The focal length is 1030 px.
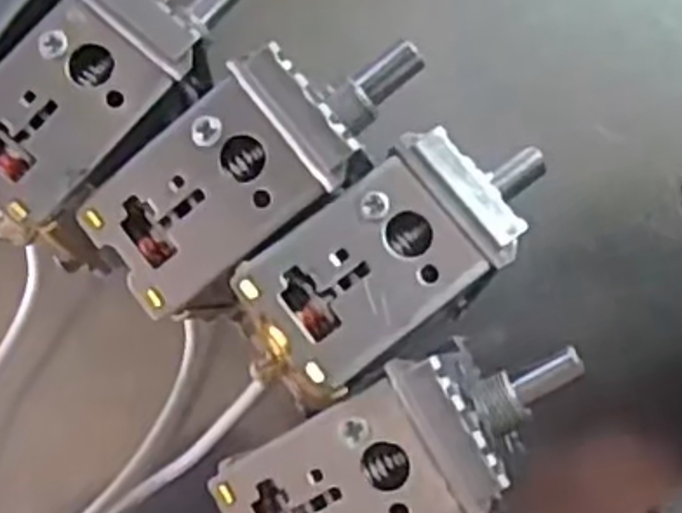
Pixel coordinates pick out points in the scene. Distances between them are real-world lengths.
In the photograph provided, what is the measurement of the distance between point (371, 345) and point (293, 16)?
345mm

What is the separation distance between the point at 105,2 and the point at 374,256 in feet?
0.179

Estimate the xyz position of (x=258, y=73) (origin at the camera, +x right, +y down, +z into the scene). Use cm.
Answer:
(-1.2, -2.5, 14.3)

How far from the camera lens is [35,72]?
0.149 m

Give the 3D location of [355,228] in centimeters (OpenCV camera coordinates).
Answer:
(0.2, -0.4, 14.8)

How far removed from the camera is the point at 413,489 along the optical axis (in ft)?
0.469

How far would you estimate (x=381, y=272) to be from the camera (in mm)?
147

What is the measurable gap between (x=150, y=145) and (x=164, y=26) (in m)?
0.017

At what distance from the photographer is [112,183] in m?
0.148

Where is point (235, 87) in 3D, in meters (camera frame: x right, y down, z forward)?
(-0.015, -0.024, 0.146)

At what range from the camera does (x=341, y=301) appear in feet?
0.478

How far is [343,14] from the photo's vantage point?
46.9cm

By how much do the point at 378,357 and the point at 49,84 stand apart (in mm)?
62

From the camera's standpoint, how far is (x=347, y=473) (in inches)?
5.71

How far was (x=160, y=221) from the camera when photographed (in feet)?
0.488

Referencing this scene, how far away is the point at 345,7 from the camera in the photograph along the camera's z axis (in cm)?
47.0

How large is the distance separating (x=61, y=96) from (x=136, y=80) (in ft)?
0.037
